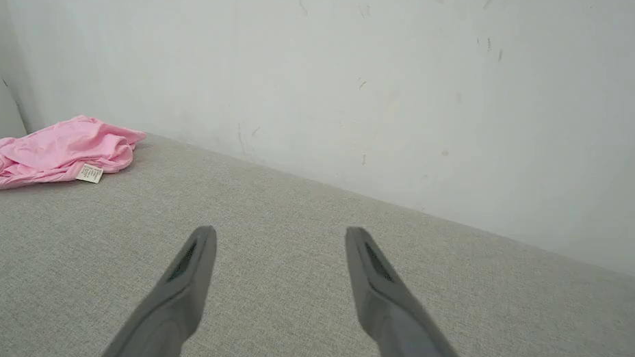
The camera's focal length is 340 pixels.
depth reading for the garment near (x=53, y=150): 419 mm
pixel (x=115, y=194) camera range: 379 mm
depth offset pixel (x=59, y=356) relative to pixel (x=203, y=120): -505 mm
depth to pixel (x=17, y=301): 242 mm
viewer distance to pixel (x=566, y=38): 446 mm
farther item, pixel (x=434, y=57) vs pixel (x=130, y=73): pixel (x=130, y=73)
